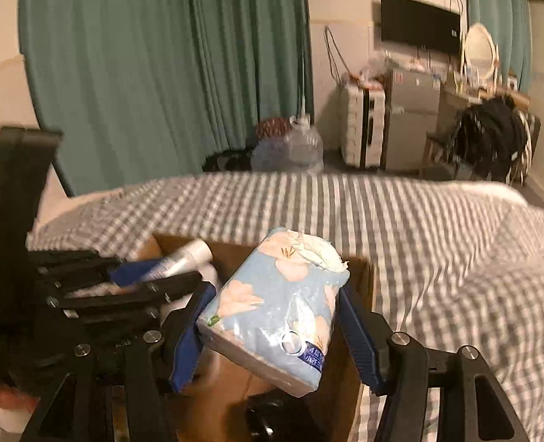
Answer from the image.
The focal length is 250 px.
What distance separates pixel column 382, row 141 from the camera (inches)? A rough figure will do. Spell it out.
sixty-five inches
Please tell me the depth of pixel column 477, row 299 as seen from the camera. (in inches) A rough figure will do. Spell it out.
eight inches
What's the depth to pixel column 79, row 100 (inches)? A rough figure will do. Spell it out.
twenty-eight inches
Pixel column 204, row 406 is how far from the camera (inches)? A rough figure will do. Spell it out.
eight inches
